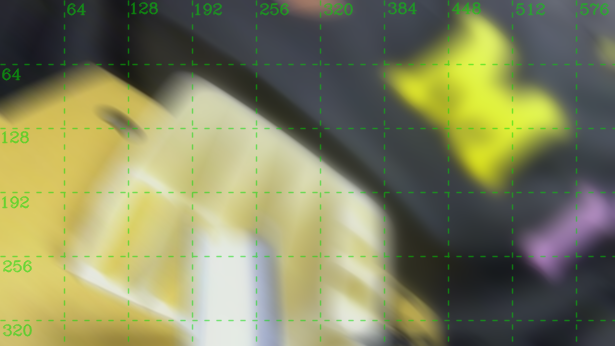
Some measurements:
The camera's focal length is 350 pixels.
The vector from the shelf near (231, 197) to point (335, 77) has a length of 0.342 metres.
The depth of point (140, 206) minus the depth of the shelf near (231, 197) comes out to -0.075 metres.
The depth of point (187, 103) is 0.387 metres.
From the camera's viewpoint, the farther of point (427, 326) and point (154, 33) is point (427, 326).
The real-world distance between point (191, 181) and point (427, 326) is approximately 0.781 metres.
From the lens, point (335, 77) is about 0.636 metres away.
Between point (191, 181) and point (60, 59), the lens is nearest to point (191, 181).
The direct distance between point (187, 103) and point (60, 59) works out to 0.473 metres.
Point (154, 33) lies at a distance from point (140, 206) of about 0.410 metres.
